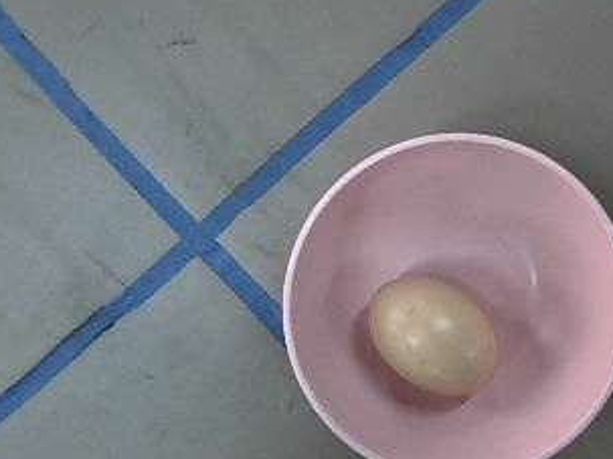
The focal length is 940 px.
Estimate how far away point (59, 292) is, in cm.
39.4
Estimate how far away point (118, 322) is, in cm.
39.5
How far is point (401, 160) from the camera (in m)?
0.358
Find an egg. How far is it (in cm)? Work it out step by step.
Pixel: (431, 332)
Edge pixels: (385, 287), (484, 385)
Span in the image = √((484 − 385)² + (385 − 287)²) = 139 px
True span ≈ 5.5 cm
Depth = focal length × true span / span in the image = 940 × 5.5 / 139 = 37.2 cm
